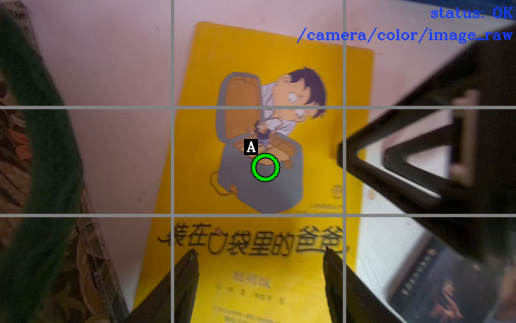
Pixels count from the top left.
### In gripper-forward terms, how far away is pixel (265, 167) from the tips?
2.3 inches

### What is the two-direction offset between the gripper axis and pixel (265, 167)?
Right 0.2 inches; up 0.8 inches

